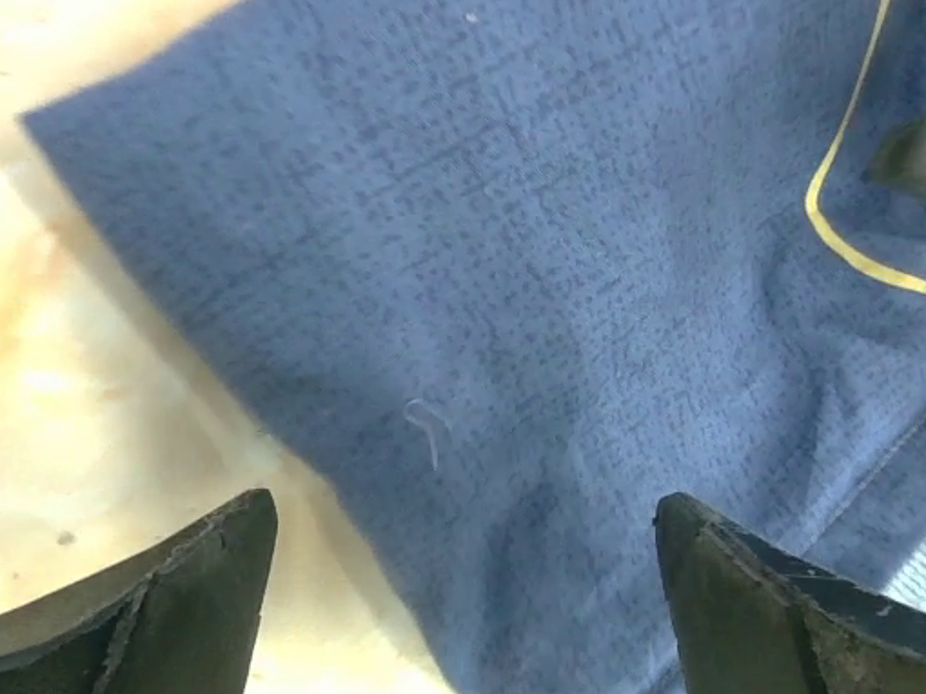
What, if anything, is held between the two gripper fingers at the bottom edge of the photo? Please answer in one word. Unclear
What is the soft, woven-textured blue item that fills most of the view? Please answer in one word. Fabric
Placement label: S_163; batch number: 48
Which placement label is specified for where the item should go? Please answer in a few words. Label S_163
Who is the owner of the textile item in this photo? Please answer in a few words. The photo cannot tell.
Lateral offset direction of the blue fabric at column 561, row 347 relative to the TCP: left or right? right
